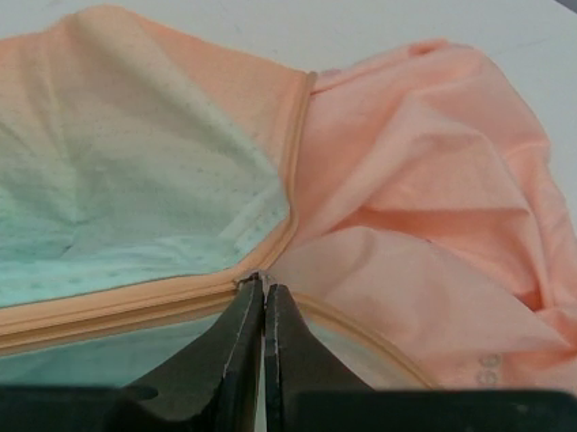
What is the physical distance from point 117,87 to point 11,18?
0.18m

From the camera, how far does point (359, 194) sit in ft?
0.97

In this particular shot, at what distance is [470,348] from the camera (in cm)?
25.6

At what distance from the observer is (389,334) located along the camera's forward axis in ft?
0.86

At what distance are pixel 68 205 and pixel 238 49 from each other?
173mm

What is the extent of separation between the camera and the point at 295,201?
30.1cm

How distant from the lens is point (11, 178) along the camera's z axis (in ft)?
1.06

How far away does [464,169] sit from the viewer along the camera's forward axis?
0.973 feet

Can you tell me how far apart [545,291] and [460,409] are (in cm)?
28.3

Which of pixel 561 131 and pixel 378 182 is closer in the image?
pixel 378 182

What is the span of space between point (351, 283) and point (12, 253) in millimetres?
195

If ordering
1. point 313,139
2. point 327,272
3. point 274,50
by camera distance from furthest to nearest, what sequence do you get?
1. point 274,50
2. point 313,139
3. point 327,272

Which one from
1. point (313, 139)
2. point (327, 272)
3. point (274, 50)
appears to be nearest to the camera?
point (327, 272)

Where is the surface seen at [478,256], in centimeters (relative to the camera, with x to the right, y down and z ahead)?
(10.7, 2.3, 29.9)

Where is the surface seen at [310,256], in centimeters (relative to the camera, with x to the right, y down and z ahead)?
(1.2, 2.2, 28.6)

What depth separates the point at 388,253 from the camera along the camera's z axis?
280 millimetres

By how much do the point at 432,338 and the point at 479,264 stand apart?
0.06 metres

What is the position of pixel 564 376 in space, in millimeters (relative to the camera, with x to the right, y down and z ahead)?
(130, 76, 247)

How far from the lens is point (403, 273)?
0.27 meters

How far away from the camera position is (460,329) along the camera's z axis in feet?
0.85

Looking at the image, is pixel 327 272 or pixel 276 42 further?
pixel 276 42

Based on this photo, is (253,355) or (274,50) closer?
(253,355)

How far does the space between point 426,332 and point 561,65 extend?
0.25m
